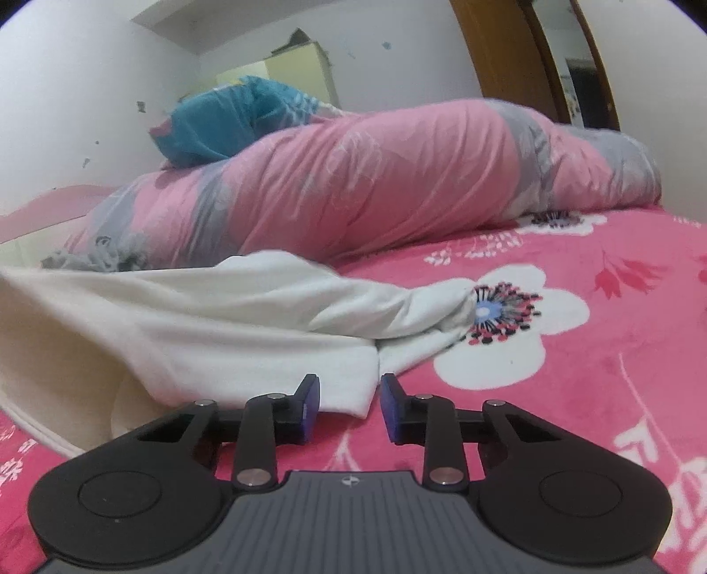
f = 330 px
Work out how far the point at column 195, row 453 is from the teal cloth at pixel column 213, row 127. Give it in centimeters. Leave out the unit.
70.8
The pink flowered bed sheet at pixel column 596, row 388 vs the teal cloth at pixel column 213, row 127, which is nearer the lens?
pink flowered bed sheet
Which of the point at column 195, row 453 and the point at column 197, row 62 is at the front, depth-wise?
point at column 195, row 453
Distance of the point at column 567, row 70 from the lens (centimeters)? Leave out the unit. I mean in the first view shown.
164.5
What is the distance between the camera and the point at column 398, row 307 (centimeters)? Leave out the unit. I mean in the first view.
28.1
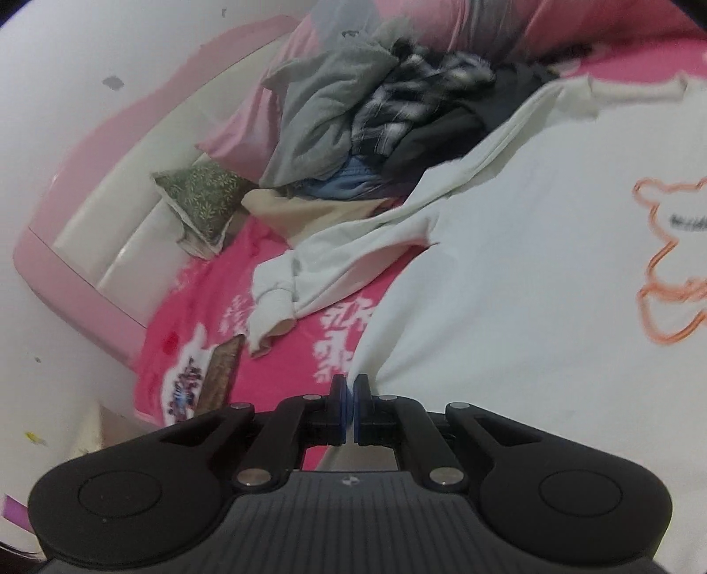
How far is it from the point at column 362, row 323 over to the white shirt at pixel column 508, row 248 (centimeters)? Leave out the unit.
14.4
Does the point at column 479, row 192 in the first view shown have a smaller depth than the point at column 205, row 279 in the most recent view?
Yes
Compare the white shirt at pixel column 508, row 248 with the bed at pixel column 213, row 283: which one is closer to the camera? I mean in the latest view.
white shirt
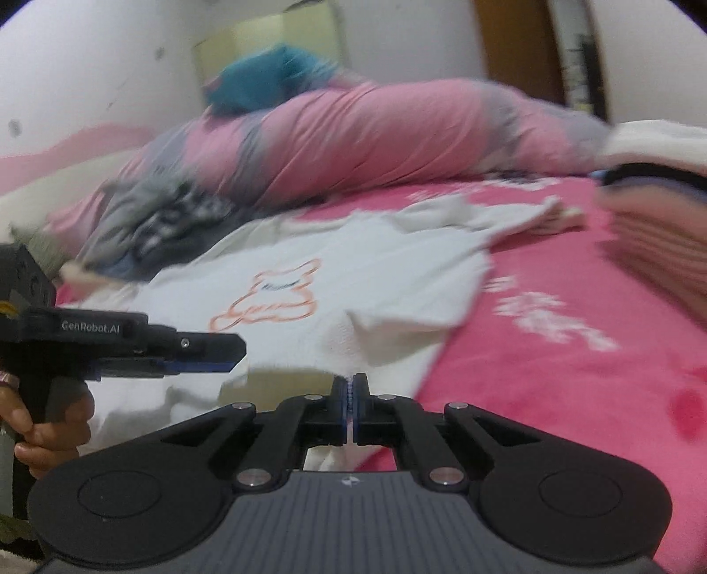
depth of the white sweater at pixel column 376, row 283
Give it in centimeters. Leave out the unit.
37.4
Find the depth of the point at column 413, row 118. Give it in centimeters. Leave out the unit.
65.5
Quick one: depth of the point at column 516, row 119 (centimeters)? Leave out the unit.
70.3
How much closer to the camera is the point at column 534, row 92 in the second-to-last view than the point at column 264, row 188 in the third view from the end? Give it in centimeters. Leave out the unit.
24.0
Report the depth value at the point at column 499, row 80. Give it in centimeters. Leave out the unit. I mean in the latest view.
173.1
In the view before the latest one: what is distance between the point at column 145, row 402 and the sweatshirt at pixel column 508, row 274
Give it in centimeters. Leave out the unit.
68.7
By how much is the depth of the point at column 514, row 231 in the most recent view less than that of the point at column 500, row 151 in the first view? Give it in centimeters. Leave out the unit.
9.0
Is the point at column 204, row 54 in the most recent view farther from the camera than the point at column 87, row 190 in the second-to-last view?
Yes
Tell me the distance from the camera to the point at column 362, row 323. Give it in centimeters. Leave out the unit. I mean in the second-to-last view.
29.8
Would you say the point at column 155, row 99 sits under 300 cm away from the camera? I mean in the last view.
Yes
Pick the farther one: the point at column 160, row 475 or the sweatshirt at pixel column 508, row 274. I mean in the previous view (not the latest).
sweatshirt at pixel column 508, row 274
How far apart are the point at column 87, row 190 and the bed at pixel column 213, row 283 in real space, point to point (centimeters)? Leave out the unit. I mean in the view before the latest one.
52.7
